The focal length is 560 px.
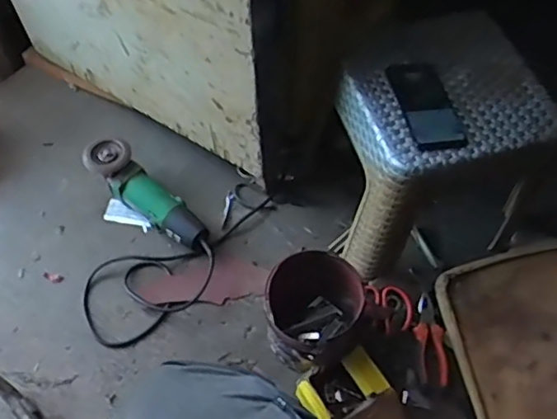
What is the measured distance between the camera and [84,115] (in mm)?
1130

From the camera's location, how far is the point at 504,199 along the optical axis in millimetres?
1030

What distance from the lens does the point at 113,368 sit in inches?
34.84

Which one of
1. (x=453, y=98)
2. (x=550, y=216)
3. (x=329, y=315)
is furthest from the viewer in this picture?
(x=550, y=216)

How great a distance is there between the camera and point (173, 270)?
3.164 feet

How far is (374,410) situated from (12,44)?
3.338 feet

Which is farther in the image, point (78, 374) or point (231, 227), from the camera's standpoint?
point (231, 227)

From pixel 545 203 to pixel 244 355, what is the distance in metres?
0.613

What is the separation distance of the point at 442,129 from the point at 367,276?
0.958 ft

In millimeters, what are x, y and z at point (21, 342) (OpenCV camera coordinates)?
(-413, 213, 905)

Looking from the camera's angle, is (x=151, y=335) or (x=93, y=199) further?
(x=93, y=199)

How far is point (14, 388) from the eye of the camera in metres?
0.854

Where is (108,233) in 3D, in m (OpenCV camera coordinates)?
(-0.304, 0.043, 1.009)

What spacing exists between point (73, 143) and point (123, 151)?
0.163 m

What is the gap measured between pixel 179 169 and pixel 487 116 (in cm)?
58.7

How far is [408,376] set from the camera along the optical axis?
2.919ft

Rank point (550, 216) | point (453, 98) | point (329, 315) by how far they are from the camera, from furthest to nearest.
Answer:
point (550, 216) > point (329, 315) > point (453, 98)

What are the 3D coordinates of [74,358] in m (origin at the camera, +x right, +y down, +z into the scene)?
(-0.322, 0.235, 0.890)

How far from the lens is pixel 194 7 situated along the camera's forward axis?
2.531 ft

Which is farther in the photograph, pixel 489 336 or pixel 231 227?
pixel 231 227

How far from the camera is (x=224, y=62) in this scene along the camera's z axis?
0.826 meters

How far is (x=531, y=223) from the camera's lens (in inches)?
39.79

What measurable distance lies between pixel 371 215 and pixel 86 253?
0.496 m
